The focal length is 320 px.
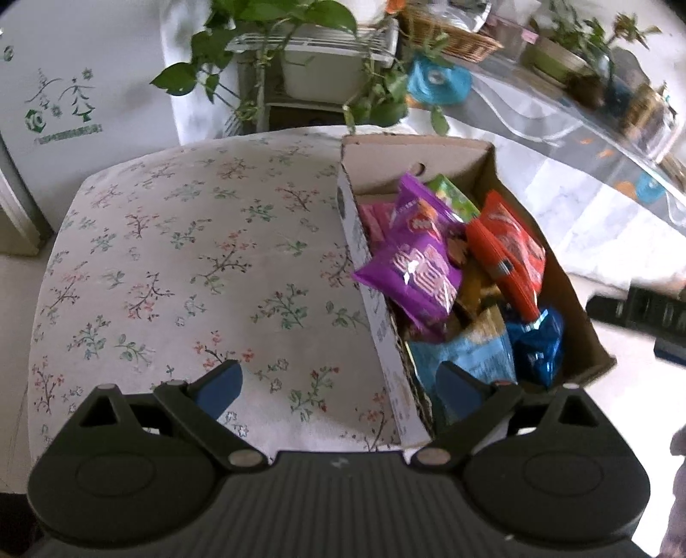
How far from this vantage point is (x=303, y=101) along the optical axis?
61.9 cm

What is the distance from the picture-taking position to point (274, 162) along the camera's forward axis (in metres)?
0.407

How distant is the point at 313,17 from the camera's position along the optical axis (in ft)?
0.862

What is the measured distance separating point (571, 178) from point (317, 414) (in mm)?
650

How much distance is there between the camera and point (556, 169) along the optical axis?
49.6cm

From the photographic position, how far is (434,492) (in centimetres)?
4.8

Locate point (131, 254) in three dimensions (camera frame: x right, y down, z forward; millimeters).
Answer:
(-225, -37, 293)

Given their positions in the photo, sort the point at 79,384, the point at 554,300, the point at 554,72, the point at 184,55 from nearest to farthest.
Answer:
the point at 79,384, the point at 554,300, the point at 184,55, the point at 554,72

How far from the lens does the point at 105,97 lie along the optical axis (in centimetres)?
31.7

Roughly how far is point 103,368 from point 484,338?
317 mm

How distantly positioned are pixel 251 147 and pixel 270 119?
336mm

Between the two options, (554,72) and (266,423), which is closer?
(266,423)

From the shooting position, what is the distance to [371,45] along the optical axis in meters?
0.346

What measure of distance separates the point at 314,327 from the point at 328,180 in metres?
0.207

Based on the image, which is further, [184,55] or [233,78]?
[233,78]

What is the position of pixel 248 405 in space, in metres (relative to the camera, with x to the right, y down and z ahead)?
(-0.071, 0.091, 0.231)

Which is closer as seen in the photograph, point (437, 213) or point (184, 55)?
point (437, 213)

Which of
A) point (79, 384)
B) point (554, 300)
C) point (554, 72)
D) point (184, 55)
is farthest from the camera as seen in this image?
point (554, 72)

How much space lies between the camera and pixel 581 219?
0.578 metres

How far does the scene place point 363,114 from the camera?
1.333 ft

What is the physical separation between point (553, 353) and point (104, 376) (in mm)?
378

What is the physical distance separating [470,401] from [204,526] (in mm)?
93

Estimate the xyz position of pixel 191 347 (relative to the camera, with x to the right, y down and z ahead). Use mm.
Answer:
(-126, 50, 248)
